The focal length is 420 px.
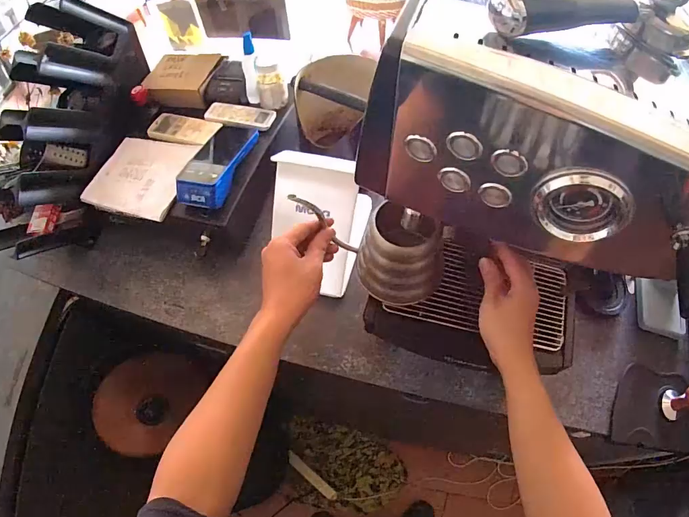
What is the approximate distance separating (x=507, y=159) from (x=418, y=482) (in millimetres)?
1363

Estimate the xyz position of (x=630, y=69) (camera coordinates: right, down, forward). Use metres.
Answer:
(0.240, -0.178, 0.271)

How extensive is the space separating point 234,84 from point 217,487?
69.5 cm

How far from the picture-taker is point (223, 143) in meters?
0.965

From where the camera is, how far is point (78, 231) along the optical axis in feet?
2.335

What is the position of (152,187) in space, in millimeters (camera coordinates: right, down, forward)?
(-336, -131, 661)

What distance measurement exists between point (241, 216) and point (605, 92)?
0.613 m

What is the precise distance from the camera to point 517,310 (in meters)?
0.410

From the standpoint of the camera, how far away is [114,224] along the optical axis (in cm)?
71.7

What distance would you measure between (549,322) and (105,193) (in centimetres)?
76.7

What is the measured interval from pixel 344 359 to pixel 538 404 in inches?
12.62

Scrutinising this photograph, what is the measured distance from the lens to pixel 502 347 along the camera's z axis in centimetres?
40.8

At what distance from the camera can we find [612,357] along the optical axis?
60.4 cm

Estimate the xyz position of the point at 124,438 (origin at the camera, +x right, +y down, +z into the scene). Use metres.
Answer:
(-0.507, 0.377, 0.768)

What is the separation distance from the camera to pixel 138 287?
0.688 m

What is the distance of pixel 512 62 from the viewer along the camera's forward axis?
0.195m

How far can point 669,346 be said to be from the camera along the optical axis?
607 mm
